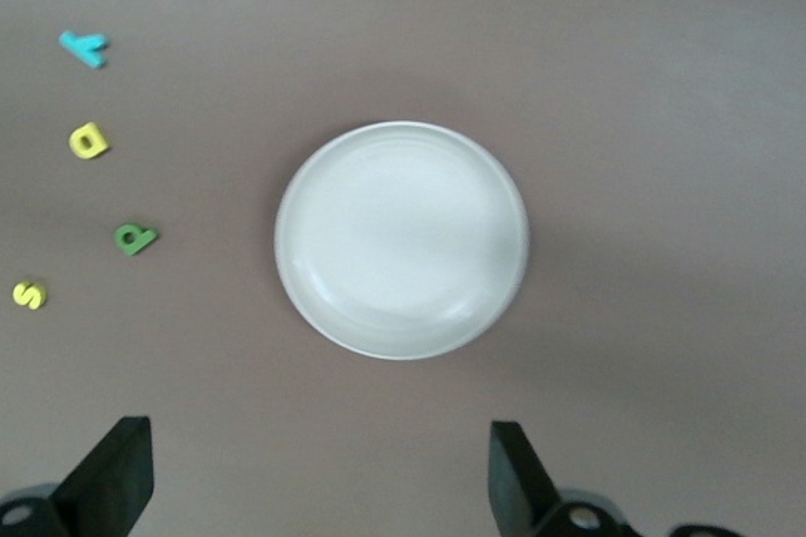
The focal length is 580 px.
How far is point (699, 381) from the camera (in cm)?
50.9
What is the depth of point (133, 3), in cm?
44.5
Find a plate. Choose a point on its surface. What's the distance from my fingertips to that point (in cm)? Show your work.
Where the fingertips would meet: pixel (325, 433), depth ≈ 16.4 cm
Plate: pixel (400, 229), depth ≈ 47.9 cm
Forward = object depth - fingertip depth = 47.9 - 16.4 = 31.5 cm
Right of the fingertips ≈ 4.2 cm
Down from the fingertips ≈ -5.5 cm
Straight-line distance = sqrt(forward^2 + right^2 + down^2) = sqrt(31.5^2 + 4.2^2 + (-5.5)^2) = 32.3 cm
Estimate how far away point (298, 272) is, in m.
0.482
